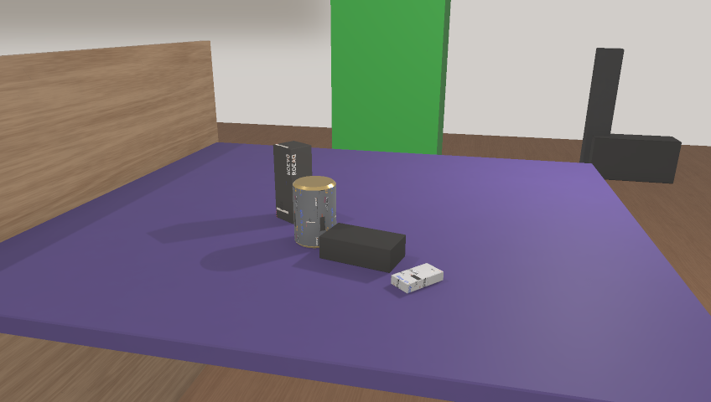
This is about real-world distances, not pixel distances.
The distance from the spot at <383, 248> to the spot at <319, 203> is 14 cm.
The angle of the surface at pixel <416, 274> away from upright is 90°.
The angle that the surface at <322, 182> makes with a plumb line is 88°.
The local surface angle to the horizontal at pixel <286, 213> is 90°.
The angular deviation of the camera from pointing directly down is 71°.
